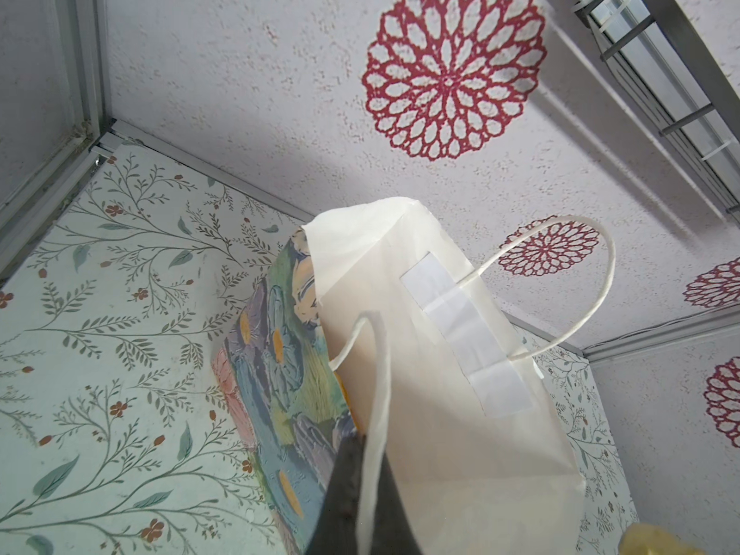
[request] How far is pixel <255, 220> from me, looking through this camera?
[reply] ~46.8 cm.
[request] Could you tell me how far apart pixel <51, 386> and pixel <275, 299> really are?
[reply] ~26.5 cm.
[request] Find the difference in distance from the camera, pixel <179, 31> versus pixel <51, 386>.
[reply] ~7.6 cm.
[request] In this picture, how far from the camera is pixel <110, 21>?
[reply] ~34.5 cm.
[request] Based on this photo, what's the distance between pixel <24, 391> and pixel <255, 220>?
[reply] ~29.9 cm.
